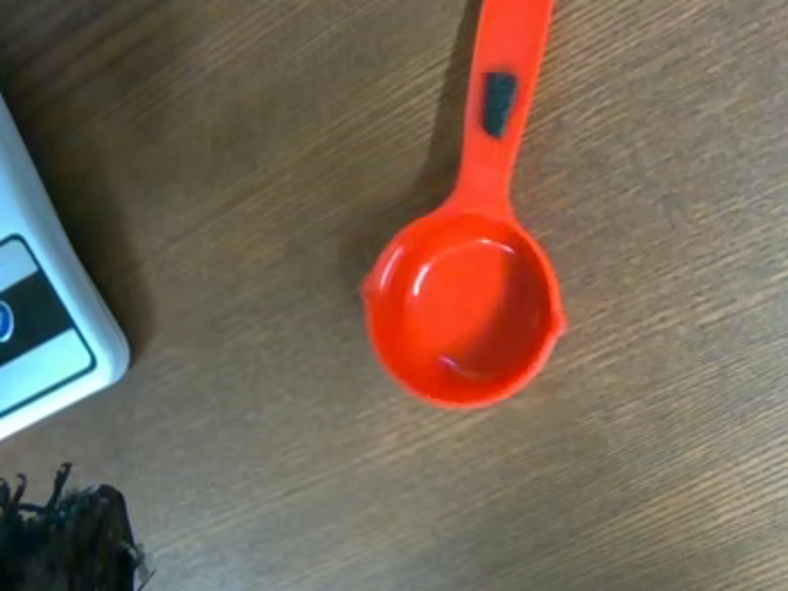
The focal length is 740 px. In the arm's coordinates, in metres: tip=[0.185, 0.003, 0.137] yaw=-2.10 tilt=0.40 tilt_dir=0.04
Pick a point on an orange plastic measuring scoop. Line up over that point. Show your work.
Orange plastic measuring scoop: pixel (463, 288)
Where the gripper would land: (599, 329)
Gap right in the image ≈ -0.045 m
Gap up in the image ≈ 0.012 m
Image right, in the arm's axes = (cos(yaw), sin(yaw)) = (cos(-2.10), sin(-2.10)) = (-0.505, -0.863)
Image up, in the arm's axes = (-sin(yaw), cos(yaw)) = (0.863, -0.505)
Move = gap right × image right + gap up × image up = -0.045 × (-0.505, -0.863) + 0.012 × (0.863, -0.505) = (0.033, 0.033) m
Goal = tip + move = (0.185, 0.003) + (0.033, 0.033) = (0.218, 0.036) m
Distance to move = √(0.033² + 0.033²) = 0.047 m
Lined up before moving (within 0.02 m)? 0.047 ≥ 0.02, so no
